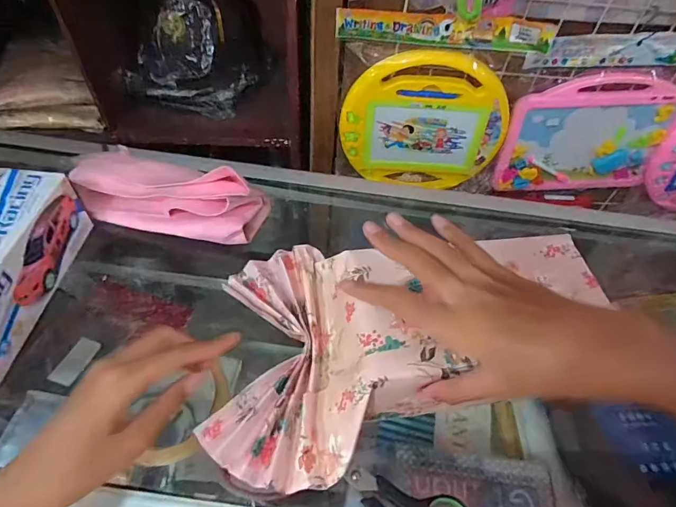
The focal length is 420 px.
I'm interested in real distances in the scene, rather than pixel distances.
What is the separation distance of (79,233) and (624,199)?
960mm

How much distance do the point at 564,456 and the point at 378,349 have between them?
34.0 centimetres

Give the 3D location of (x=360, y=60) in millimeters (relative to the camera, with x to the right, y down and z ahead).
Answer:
(37, -303, 638)

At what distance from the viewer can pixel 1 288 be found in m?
0.350

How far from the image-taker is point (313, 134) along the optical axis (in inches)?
30.34

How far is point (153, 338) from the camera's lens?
0.980 feet

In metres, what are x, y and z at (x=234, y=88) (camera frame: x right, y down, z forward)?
(-0.196, -0.318, 0.792)

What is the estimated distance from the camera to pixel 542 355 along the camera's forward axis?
241 millimetres

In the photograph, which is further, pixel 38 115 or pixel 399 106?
pixel 38 115

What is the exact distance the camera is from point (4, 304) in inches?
13.98

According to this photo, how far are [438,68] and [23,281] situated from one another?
59.0 cm

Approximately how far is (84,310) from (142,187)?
0.993 feet

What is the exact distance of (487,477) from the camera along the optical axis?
1.536ft

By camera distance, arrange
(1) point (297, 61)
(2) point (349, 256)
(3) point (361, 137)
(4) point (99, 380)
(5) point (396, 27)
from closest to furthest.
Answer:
(4) point (99, 380), (2) point (349, 256), (5) point (396, 27), (1) point (297, 61), (3) point (361, 137)

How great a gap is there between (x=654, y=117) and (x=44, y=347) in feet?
3.310

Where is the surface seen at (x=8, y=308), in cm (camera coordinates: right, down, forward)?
(-27.1, 4.4, 35.9)

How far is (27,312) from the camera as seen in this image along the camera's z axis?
0.382 m

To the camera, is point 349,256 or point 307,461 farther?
point 349,256

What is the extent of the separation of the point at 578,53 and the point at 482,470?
1.939 feet

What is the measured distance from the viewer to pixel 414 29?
58.5 cm

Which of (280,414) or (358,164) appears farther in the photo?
(358,164)

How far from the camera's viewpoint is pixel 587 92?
2.190 feet

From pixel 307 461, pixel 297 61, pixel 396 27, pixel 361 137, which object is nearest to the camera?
pixel 307 461
